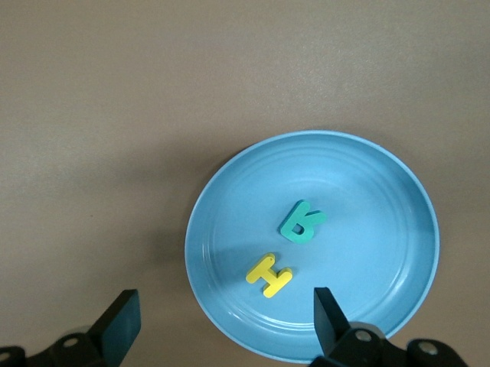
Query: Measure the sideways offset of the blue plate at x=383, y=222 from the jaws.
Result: Right 123 mm
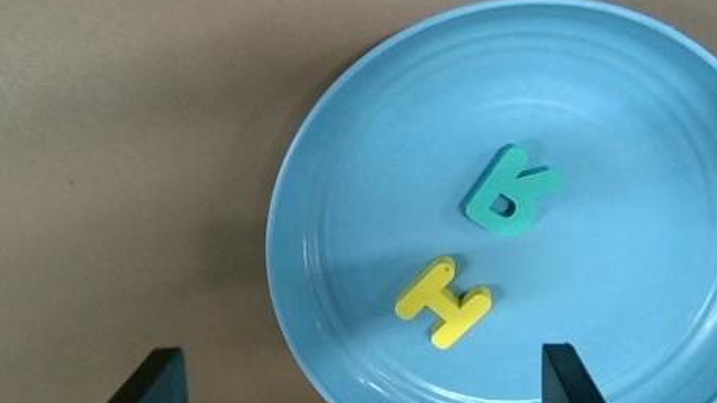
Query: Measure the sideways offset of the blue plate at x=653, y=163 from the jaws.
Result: Right 108 mm
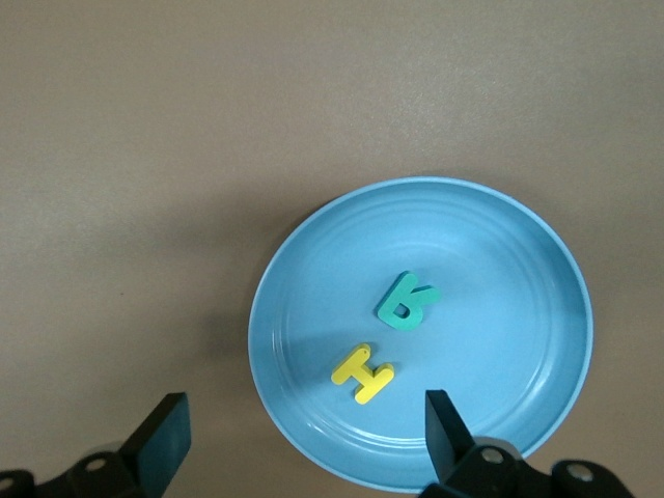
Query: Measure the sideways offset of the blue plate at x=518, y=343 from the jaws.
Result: Right 125 mm
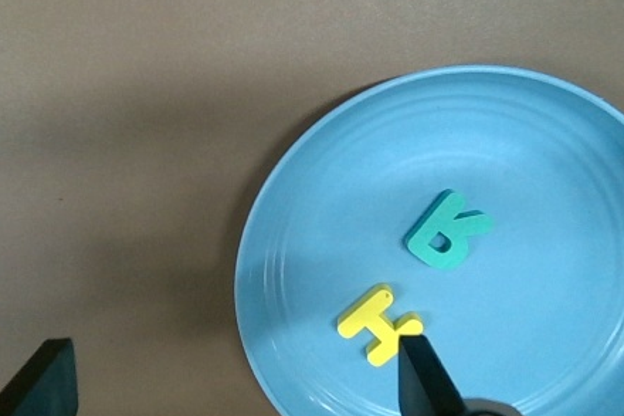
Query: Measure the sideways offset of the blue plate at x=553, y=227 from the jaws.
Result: Right 139 mm
